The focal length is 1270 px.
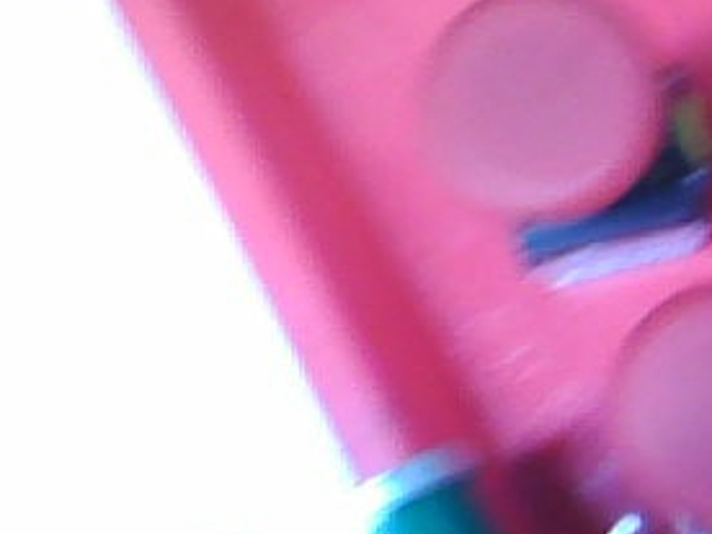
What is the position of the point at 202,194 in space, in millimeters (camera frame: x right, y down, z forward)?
(-30, -14, 258)

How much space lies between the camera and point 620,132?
0.182 meters

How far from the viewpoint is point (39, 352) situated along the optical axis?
0.299 meters

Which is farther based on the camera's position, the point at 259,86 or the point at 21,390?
the point at 21,390

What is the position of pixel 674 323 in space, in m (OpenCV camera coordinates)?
(0.045, 0.008, 0.175)

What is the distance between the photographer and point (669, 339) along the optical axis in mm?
175

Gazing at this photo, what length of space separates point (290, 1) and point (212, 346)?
79 millimetres

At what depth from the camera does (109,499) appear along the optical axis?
28.7 centimetres

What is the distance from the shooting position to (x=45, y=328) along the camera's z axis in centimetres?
29.9

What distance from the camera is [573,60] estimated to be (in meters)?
0.185

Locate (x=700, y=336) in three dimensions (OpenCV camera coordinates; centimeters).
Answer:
(4.8, 1.0, 17.3)

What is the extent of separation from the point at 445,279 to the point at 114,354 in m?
0.078

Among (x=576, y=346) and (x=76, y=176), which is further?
(x=76, y=176)

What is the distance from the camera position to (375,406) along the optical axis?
23.8 cm

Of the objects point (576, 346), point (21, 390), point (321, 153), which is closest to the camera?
point (576, 346)

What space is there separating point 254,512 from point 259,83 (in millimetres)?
91

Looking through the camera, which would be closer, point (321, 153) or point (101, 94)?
point (321, 153)

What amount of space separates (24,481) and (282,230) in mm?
92

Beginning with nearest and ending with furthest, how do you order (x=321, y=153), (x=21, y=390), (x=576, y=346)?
(x=576, y=346), (x=321, y=153), (x=21, y=390)

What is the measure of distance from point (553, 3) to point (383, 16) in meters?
0.099

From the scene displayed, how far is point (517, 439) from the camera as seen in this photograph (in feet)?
0.839

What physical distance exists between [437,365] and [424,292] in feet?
0.055

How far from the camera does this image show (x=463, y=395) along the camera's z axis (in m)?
0.260
